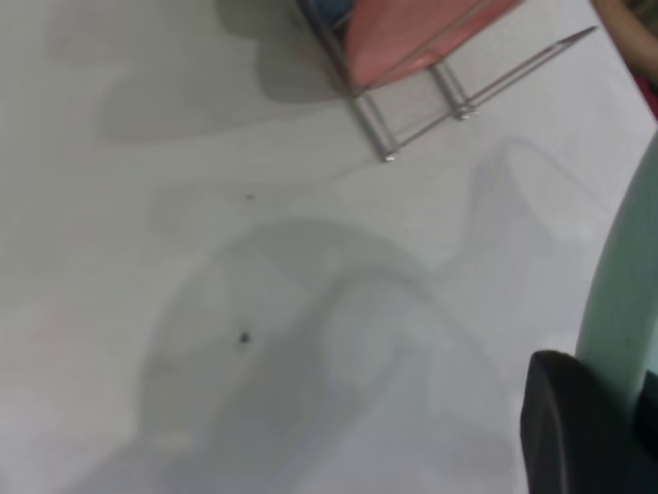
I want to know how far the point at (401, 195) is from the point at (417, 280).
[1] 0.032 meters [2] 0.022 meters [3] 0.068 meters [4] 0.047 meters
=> 4
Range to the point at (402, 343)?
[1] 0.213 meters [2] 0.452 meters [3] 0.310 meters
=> 3
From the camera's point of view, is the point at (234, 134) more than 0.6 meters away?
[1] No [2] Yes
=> 1
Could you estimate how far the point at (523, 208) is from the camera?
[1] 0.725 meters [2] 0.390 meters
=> 2
